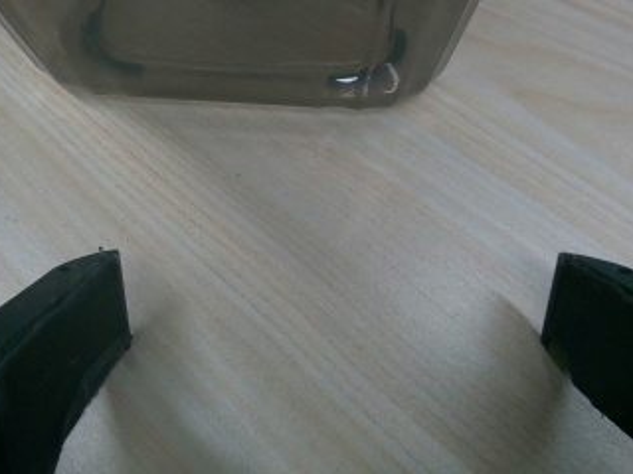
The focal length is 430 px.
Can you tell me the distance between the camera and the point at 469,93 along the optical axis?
0.134m

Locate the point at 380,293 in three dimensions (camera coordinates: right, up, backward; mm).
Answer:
(15, -13, -104)

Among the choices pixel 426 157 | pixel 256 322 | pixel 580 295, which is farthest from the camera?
pixel 426 157

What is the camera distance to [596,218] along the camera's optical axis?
0.380ft

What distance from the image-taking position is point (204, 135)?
0.405 feet

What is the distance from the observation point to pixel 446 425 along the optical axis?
0.301 feet

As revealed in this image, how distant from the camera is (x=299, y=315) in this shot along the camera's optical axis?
0.101 metres

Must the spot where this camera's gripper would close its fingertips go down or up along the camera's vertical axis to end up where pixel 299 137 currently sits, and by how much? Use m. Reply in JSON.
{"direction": "up", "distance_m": 0.035}

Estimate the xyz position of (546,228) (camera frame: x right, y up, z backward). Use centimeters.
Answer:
(5.9, 0.2, -11.4)

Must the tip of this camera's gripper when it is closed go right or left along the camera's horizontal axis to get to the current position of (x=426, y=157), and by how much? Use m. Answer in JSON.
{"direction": "right", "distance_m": 0.027}

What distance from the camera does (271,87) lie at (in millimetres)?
131

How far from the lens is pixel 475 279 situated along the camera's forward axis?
107mm

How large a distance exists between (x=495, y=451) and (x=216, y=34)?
0.142 metres

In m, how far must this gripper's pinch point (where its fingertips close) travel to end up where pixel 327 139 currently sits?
0.036

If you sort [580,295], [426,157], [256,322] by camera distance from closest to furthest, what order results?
[580,295] < [256,322] < [426,157]

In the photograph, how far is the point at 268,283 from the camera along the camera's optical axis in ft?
0.341

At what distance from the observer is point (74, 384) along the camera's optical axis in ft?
0.217

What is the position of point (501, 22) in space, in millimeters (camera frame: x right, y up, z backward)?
(63, 73, -149)

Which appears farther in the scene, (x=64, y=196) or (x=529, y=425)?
(x=64, y=196)

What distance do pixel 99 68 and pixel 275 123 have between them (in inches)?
2.34

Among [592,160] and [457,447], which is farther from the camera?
[592,160]

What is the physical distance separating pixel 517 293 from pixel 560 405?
0.026m

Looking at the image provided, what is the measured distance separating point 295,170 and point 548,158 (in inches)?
2.81

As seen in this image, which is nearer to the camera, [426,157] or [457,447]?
[457,447]

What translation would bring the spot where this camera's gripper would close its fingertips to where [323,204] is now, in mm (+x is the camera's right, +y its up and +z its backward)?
(-2, 15, -2)

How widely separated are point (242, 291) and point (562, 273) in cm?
6.7

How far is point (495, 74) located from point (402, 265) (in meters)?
0.075
